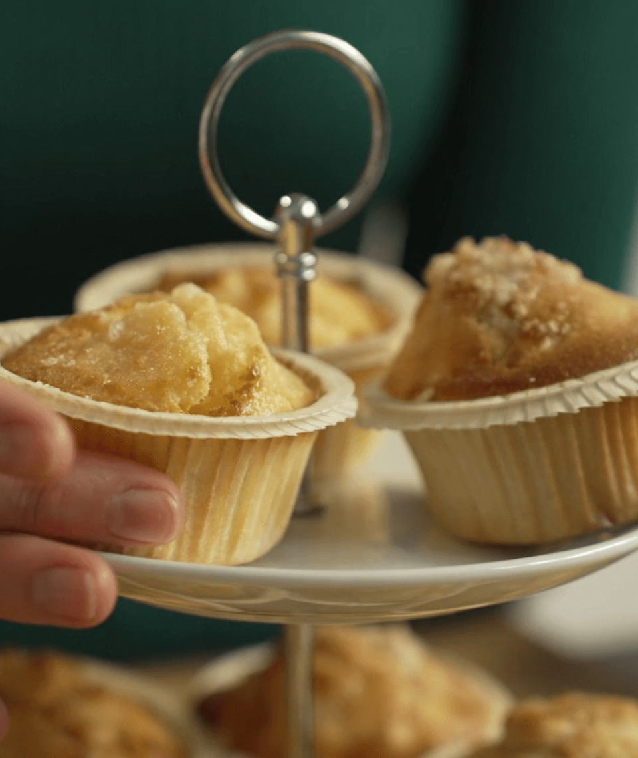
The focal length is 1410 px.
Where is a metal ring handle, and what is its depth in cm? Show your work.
Position in the image: (376, 128)
Opposite edges: (227, 215), (357, 50)
Size in pixels = sqrt((357 - 227)**2 + (215 - 50)**2) = 210 px
Actual size ~ 4.2 cm
Distance = focal length * actual size / size in pixels = 1410 * 4.2 / 210 = 28.2 cm
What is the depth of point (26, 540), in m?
0.24
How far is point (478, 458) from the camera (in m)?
0.29
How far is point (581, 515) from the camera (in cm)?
28.4
